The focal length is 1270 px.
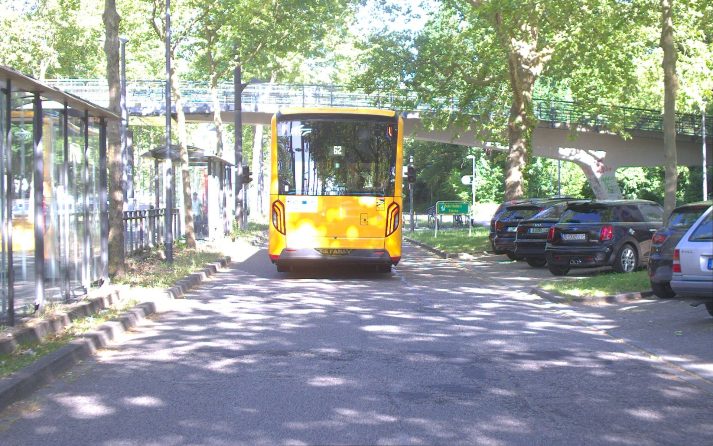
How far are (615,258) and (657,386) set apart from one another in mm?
13006

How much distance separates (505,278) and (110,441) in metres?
18.0

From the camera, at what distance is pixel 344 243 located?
924 inches

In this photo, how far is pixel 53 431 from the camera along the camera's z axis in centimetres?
841

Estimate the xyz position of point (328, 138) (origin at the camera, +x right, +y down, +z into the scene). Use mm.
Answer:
(-481, -1479, 23544)

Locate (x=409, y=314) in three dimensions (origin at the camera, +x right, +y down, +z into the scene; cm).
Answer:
(74, 129, 1717)

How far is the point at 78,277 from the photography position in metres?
14.9

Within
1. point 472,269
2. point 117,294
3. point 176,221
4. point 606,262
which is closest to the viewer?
point 117,294

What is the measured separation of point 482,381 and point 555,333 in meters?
4.21

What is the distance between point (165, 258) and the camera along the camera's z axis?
90.9 ft

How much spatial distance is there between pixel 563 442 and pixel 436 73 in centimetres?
3922

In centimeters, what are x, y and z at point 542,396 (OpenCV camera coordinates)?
(151, 142, 1018)

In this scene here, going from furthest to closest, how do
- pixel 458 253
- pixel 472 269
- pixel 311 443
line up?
pixel 458 253, pixel 472 269, pixel 311 443

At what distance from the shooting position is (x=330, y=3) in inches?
1740

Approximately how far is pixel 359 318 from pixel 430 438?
8310 mm

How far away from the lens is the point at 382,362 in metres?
12.1

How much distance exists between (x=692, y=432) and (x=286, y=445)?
278cm

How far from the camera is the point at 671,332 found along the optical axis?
1476cm

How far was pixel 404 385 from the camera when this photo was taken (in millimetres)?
10704

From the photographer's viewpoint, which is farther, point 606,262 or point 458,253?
point 458,253

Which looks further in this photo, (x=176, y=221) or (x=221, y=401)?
(x=176, y=221)

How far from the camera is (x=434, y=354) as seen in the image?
1288cm

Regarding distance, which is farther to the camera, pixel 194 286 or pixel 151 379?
pixel 194 286
